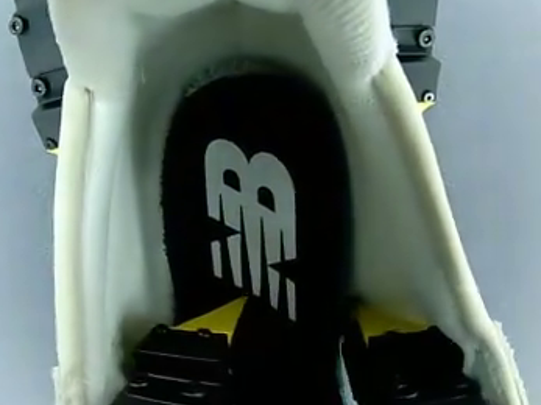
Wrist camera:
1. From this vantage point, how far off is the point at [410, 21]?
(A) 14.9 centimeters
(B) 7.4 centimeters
(B)
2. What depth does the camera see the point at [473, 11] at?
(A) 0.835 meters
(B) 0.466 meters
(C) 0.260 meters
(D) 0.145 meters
(D)
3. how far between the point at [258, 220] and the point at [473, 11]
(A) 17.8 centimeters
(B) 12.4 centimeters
(A)
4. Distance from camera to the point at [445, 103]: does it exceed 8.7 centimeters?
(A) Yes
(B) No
(A)
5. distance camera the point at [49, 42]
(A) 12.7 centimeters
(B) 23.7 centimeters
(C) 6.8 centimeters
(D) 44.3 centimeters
(C)
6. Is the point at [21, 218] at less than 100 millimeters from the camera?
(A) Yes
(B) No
(B)
